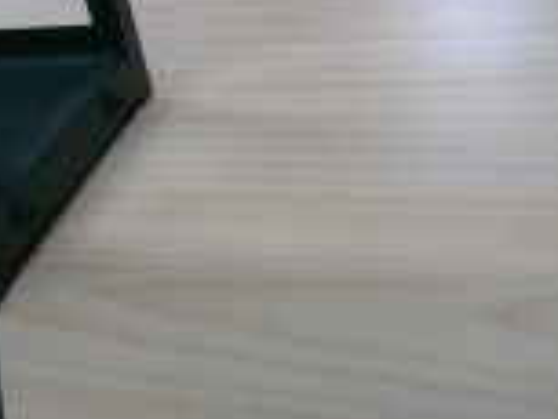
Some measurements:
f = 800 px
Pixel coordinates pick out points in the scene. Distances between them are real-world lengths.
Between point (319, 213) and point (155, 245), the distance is 2.5 centimetres.
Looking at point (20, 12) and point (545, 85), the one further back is point (20, 12).
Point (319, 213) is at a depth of 11.9 centimetres.
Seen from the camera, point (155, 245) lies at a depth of 11.8 centimetres.
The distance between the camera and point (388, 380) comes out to 9.2 centimetres.
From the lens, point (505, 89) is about 13.8 centimetres away.
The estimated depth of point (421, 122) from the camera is 13.4 centimetres.
